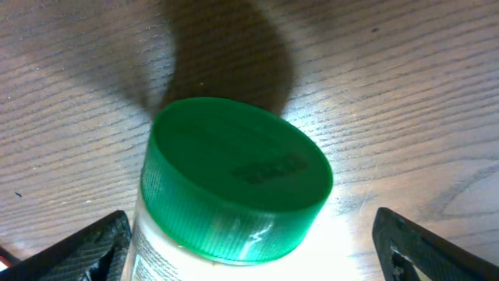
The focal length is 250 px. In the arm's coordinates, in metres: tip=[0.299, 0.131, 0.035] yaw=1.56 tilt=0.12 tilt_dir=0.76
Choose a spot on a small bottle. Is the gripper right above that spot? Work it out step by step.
Small bottle: at (214, 247)
Going straight down, the gripper lands at: (240, 159)
Gap right in the picture ≈ -0.011 m
Gap up in the picture ≈ 0.011 m (as if seen from straight overhead; perspective puts the point's pixel below the landing spot)
Picture right, in the arm's axes = (cos(yaw), sin(yaw)) = (cos(1.56), sin(1.56)) = (0.011, 1.000)
Picture up, in the arm's axes = (-sin(yaw), cos(yaw)) = (-1.000, 0.011)
Move = gap right * picture right + gap up * picture up = -0.011 * (0.011, 1.000) + 0.011 * (-1.000, 0.011) = (-0.011, -0.011) m
New position = tip + move = (0.299, 0.131) + (-0.011, -0.011) = (0.288, 0.120) m
Distance to move = sqrt((-0.011)^2 + (-0.011)^2) = 0.016 m
Lined up (within 0.02 m)? 0.016 < 0.02, so yes
